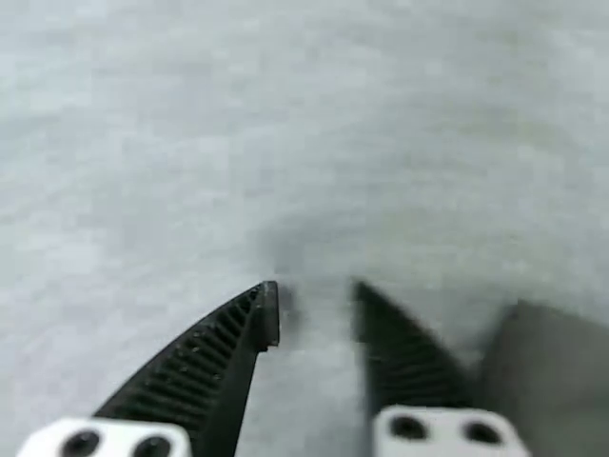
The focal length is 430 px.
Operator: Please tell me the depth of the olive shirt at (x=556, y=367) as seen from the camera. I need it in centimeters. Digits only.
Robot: 13.7
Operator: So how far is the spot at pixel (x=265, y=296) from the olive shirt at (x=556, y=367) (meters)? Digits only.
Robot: 0.096
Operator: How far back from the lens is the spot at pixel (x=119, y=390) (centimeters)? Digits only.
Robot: 8.6
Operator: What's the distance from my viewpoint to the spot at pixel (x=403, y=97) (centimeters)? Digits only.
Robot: 12.3
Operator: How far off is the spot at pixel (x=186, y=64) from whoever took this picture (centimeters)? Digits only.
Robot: 11.9
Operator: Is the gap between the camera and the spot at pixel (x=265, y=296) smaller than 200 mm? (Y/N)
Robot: Y.
